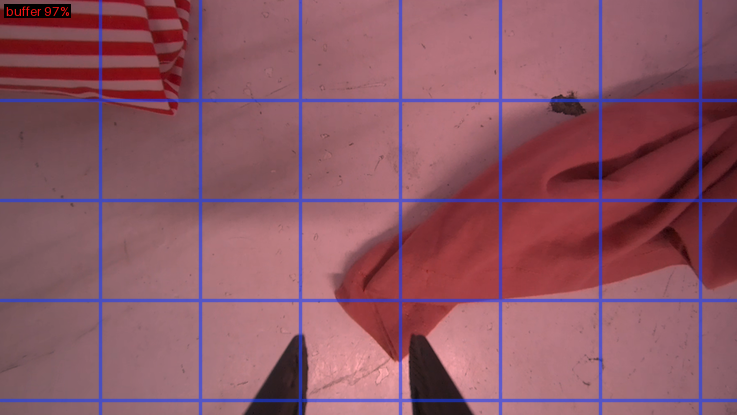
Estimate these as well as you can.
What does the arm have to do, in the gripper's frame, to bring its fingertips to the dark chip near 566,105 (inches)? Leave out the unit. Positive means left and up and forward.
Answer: -6, 2, 5
